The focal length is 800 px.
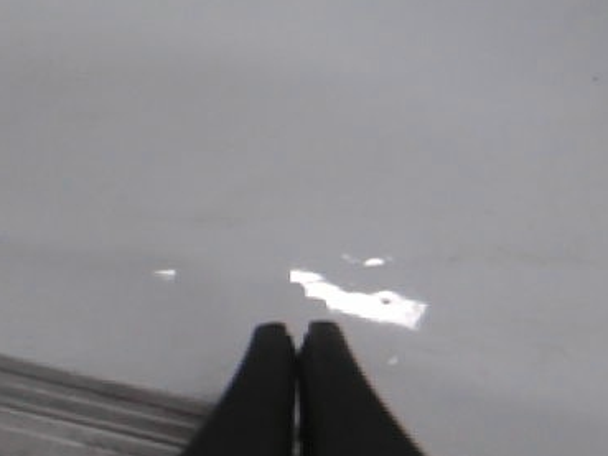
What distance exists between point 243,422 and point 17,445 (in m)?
0.080

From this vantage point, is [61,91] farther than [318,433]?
Yes

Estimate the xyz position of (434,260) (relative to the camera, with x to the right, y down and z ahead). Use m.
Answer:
(0.025, 0.006, 0.158)

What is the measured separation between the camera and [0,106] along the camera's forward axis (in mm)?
152

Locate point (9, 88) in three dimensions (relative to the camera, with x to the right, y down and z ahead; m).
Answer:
(-0.056, -0.027, 0.152)

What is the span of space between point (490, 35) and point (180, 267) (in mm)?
76

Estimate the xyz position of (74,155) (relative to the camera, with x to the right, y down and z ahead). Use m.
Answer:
(-0.044, -0.014, 0.153)

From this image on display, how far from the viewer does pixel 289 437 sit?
3.45 inches

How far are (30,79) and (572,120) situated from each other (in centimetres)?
10.6

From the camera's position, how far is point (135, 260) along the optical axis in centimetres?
15.5

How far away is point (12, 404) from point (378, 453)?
9.3 cm

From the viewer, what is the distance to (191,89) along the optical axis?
15.4cm

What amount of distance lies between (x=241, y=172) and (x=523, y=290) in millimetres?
60

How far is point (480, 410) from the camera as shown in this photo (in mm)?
160

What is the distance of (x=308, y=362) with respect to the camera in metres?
0.100

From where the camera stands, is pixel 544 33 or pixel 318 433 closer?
pixel 318 433

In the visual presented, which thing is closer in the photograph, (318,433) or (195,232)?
(318,433)

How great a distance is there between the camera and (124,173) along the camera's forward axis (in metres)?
0.154

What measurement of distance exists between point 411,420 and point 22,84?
98 mm

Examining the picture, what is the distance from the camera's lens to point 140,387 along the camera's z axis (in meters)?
0.156

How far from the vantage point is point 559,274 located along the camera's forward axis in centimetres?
16.0
